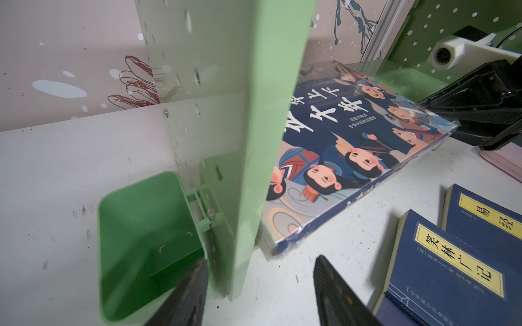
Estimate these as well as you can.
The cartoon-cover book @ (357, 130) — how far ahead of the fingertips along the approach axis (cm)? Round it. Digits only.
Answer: 9
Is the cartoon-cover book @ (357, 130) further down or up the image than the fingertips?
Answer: up
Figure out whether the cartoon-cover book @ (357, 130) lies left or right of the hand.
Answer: right
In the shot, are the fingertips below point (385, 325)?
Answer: no
